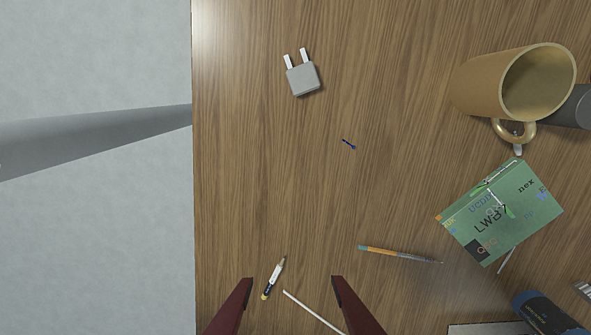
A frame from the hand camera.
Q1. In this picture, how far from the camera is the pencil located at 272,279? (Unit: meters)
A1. It's about 0.412 meters away.

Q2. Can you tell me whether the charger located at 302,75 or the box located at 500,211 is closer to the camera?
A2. The charger is nearer the lens.

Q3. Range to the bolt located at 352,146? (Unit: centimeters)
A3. It's 35.2 centimeters away.

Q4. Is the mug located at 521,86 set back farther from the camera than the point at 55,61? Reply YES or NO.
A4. NO

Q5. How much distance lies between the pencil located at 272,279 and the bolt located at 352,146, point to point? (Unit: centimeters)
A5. The distance is about 25.6 centimeters.

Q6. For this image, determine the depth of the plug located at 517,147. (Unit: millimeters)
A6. Somewhere near 347 millimeters.

